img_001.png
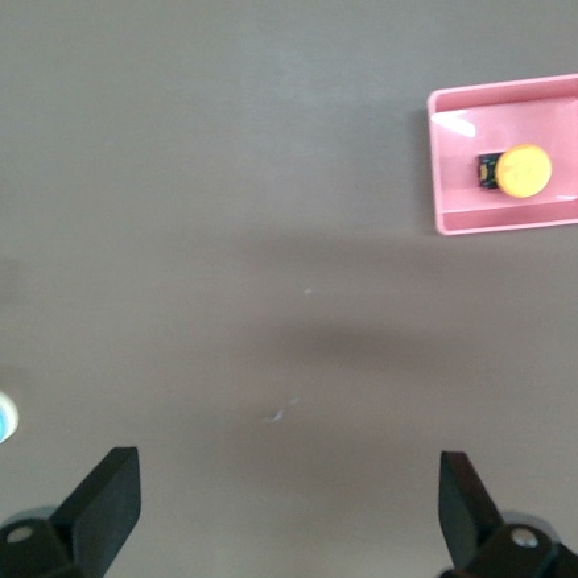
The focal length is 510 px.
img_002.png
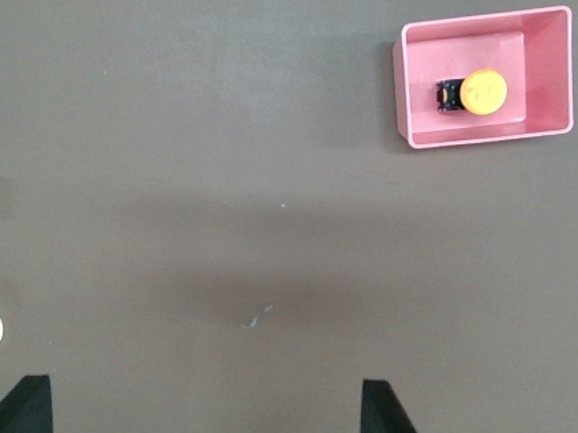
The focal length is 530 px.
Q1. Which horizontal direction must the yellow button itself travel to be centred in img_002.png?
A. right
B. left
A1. B

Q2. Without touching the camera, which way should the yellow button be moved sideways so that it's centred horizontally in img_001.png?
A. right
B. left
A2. B

